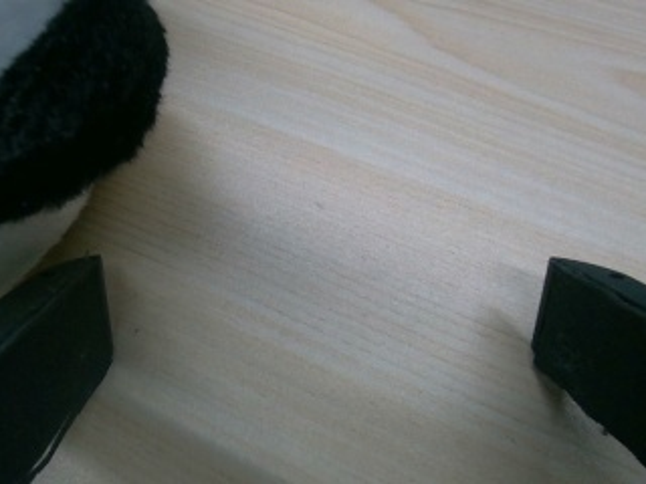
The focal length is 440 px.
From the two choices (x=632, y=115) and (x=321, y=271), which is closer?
(x=321, y=271)

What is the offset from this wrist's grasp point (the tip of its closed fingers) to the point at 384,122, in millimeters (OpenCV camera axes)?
(19, -41, 17)

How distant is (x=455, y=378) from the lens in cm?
9.9

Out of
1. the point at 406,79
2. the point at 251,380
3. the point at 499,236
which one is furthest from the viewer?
the point at 406,79

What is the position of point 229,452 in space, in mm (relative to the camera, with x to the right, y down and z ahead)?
(-19, 43, 87)

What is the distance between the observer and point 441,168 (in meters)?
0.12

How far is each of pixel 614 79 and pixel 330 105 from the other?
0.295 ft

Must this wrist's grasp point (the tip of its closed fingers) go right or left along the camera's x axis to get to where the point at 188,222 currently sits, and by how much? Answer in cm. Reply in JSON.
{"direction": "left", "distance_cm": 3.2}

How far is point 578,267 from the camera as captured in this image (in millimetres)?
80

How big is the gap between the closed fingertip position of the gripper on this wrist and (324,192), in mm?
20

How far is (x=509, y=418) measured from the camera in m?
0.10

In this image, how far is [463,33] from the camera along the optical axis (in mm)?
150

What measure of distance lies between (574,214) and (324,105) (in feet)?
0.24

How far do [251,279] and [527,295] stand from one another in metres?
0.07

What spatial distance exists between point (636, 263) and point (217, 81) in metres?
0.12

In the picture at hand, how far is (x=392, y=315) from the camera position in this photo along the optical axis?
0.340ft

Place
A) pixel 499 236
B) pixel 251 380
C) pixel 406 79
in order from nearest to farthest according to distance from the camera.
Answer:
pixel 251 380 → pixel 499 236 → pixel 406 79

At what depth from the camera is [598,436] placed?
0.10m

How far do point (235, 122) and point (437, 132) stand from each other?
5.8 centimetres

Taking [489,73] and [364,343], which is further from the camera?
[489,73]

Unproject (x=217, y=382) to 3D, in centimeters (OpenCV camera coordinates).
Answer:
(-2.3, 3.0, 9.3)

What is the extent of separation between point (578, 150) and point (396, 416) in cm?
9.2

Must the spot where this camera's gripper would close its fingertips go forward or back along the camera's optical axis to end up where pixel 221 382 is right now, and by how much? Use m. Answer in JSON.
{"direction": "back", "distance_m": 0.019}

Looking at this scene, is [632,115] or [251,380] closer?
[251,380]

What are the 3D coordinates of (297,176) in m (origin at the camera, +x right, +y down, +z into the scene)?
(-0.007, -0.018, 0.119)

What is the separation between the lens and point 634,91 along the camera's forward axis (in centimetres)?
14.3

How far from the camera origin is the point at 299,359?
0.318 ft
